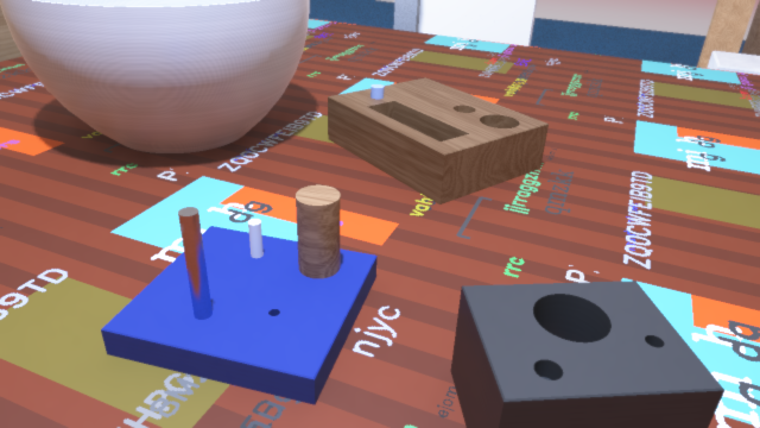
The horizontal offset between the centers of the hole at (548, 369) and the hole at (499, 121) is 0.244 m.
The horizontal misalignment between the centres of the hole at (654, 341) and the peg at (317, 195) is 0.141 m.
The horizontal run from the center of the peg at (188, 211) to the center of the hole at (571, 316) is 0.141 m.
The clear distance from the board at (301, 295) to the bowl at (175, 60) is 0.098 m.
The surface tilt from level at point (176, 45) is 84 deg.
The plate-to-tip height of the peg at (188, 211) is 0.048 m.
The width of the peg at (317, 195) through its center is 0.019 m.
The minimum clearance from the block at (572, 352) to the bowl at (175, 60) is 0.218 m.
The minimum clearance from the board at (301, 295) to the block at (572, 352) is 0.046 m.
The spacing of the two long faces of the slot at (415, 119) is 0.025 m.
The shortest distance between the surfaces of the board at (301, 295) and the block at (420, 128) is 0.088 m.
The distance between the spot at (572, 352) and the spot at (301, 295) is 0.117 m.
